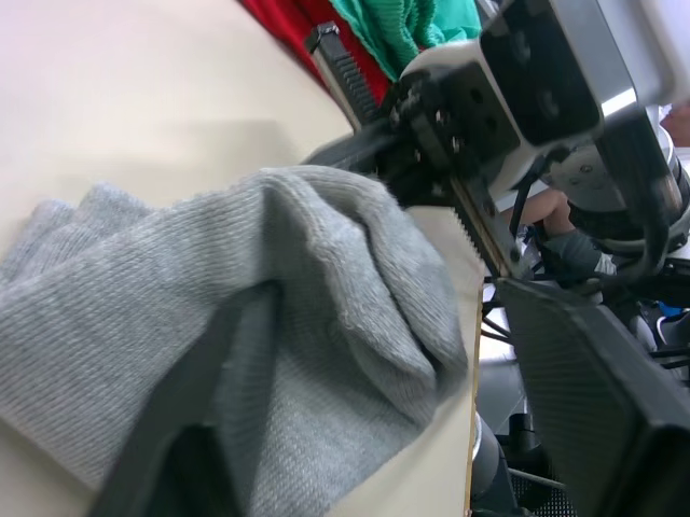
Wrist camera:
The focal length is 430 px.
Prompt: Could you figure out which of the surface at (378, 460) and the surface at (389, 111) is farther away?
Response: The surface at (389, 111).

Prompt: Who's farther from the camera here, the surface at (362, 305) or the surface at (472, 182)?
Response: The surface at (472, 182).

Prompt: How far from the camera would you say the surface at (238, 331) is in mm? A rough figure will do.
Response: Around 72 mm.

